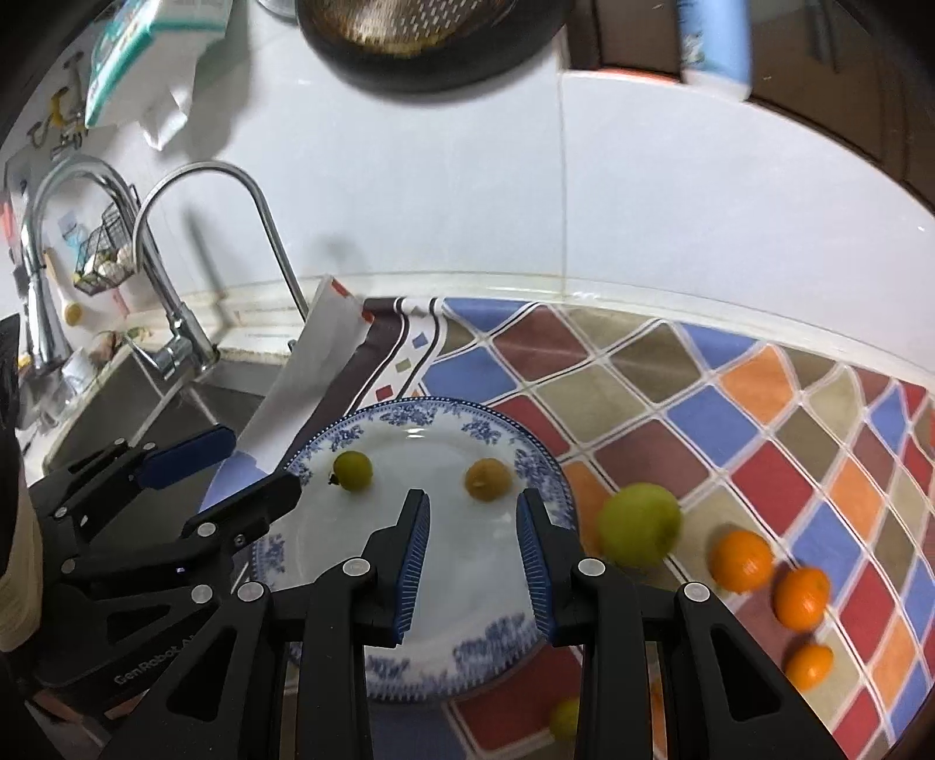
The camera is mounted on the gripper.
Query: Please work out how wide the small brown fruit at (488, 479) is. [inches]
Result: Around 1.1in.
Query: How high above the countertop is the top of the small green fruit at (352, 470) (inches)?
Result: Around 1.0in.
